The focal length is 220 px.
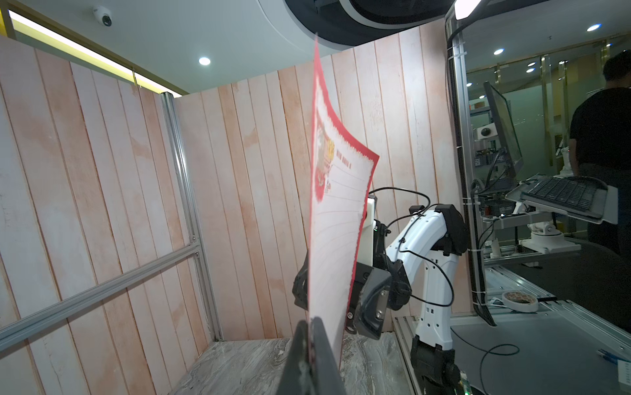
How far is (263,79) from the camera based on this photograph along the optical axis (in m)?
0.796

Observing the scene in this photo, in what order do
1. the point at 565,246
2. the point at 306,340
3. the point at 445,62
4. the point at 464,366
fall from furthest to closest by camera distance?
the point at 565,246 > the point at 445,62 > the point at 464,366 > the point at 306,340

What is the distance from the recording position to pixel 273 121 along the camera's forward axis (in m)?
0.805

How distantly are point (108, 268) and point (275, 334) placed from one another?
58.7 centimetres

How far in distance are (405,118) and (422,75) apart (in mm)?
130

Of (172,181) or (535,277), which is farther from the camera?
(535,277)

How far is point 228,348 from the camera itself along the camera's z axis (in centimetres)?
81.8

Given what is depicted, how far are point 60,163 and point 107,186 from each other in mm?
105

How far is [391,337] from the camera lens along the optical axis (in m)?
0.714

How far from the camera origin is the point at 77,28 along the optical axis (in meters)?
1.731

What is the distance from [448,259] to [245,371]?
0.675m

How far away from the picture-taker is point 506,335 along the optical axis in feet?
2.076

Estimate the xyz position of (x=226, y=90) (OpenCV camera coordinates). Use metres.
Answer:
(-0.311, -0.387, 0.820)

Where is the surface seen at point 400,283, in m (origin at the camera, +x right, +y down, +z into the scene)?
(0.143, 0.120, 0.348)

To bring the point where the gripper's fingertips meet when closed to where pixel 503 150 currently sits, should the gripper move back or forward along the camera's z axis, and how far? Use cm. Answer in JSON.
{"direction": "forward", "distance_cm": 42.8}

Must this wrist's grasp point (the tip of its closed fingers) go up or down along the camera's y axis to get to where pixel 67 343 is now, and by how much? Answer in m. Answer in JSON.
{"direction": "down", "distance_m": 0.235}

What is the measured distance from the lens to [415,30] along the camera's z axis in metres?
0.693

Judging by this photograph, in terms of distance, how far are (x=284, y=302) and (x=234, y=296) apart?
0.204 m

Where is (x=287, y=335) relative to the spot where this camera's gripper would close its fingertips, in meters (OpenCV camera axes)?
(-0.087, 0.437, 0.768)

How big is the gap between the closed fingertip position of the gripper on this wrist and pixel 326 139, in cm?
7.7

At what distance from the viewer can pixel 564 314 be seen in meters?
0.668

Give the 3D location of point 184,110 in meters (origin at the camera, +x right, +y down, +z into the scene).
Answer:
(-0.484, -0.331, 0.850)

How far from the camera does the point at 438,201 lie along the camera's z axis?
73.7 cm

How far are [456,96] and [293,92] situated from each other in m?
0.517

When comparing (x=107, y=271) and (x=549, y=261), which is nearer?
(x=107, y=271)

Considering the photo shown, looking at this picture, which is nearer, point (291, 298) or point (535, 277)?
point (291, 298)

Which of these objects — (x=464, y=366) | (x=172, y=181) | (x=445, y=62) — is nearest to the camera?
(x=464, y=366)
